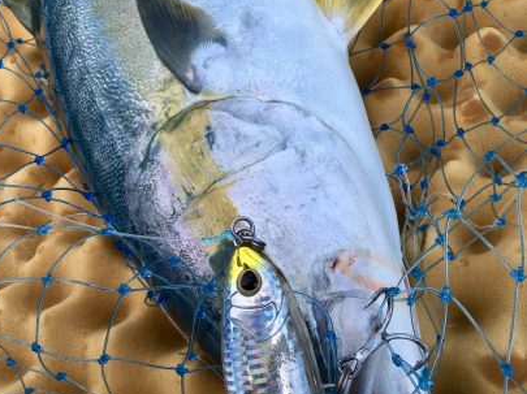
Which is closer to the camera if you compare pixel (x=126, y=126) and the treble hook seen at (x=367, y=351)? treble hook seen at (x=367, y=351)
i need the depth for pixel (x=458, y=168)
In centimetres, please. 59.4
Find the distance between the treble hook seen at (x=367, y=351) and pixel (x=126, y=126). In centimetres, please. 17.9
Range to pixel (x=280, y=293)? In centimetres, please. 46.4
What is the depth value of pixel (x=188, y=236)? In centimetres, please. 52.5
How long would a straight line from pixel (x=188, y=236) to pixel (x=458, y=168) be? In centimetres, please. 16.7
